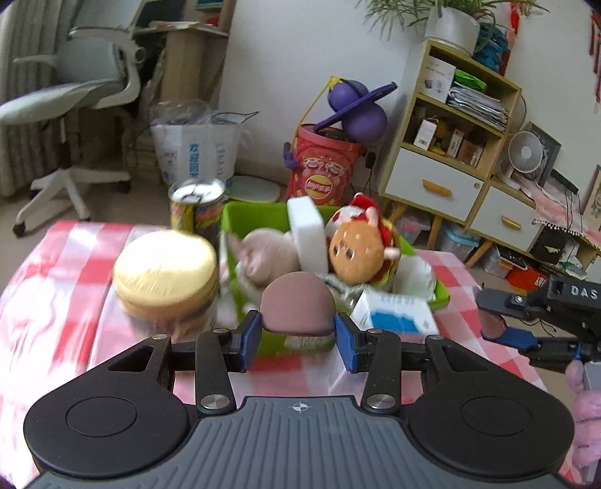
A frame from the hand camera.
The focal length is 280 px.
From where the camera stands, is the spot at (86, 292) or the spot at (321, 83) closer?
the spot at (86, 292)
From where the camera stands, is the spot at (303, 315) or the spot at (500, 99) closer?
the spot at (303, 315)
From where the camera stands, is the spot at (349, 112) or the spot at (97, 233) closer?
the spot at (97, 233)
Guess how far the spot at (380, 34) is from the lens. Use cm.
83.5 centimeters
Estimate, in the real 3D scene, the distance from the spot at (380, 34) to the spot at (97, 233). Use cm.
116.4 centimeters
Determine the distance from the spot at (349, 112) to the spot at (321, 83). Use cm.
28.8 centimeters
